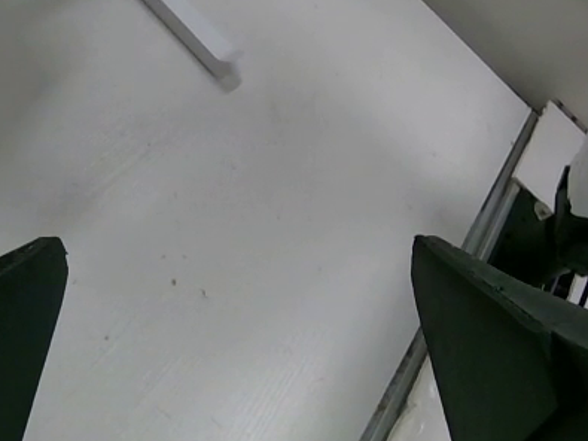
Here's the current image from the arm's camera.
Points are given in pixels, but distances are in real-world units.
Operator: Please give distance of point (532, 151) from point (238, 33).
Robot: around 42.6 cm
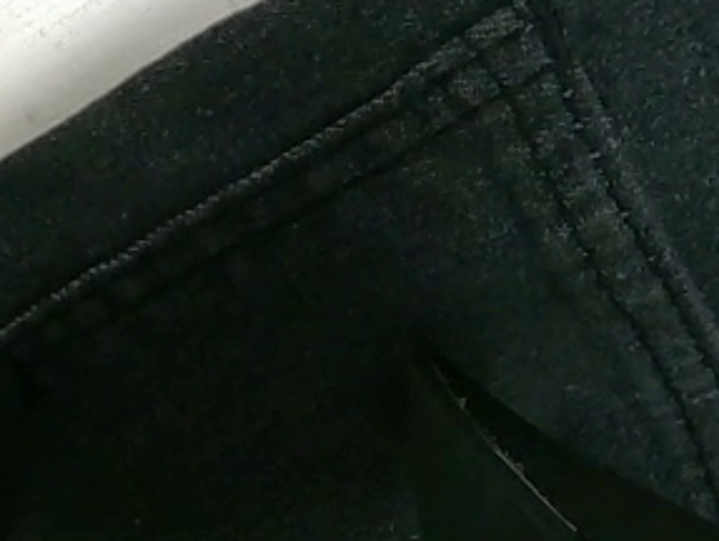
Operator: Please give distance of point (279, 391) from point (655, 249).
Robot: around 5.7 cm
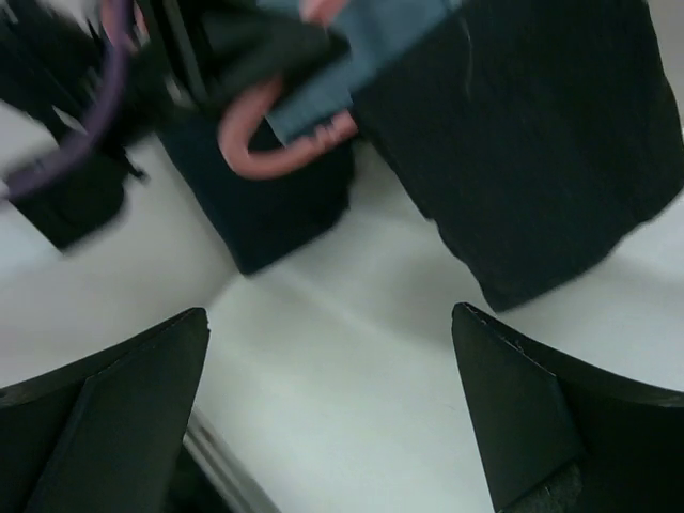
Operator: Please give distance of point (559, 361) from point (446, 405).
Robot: around 42.2 cm
